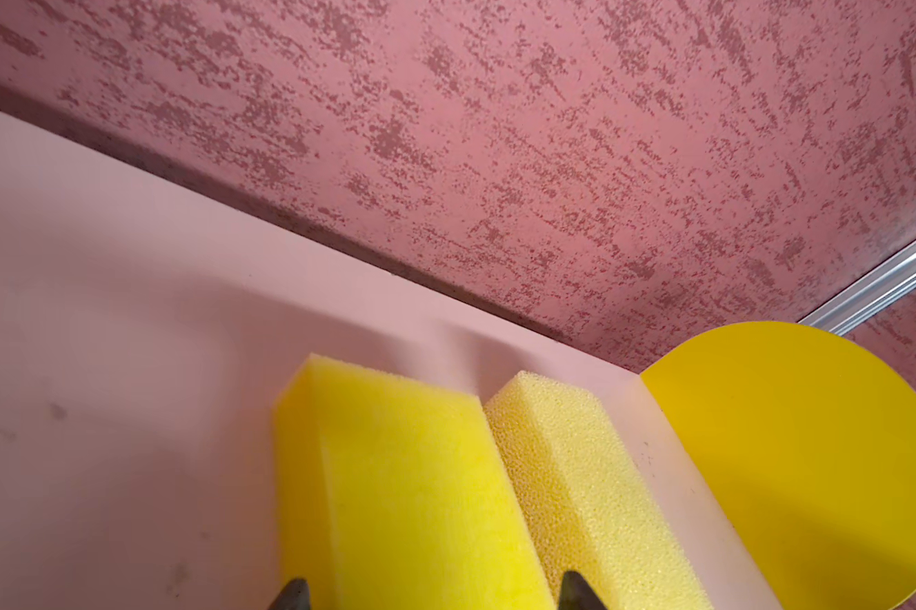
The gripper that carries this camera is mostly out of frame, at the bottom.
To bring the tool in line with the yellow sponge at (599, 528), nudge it right.
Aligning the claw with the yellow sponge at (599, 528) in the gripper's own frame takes 0.063 m to the right and 0.051 m down.
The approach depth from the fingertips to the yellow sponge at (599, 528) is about 0.064 m.
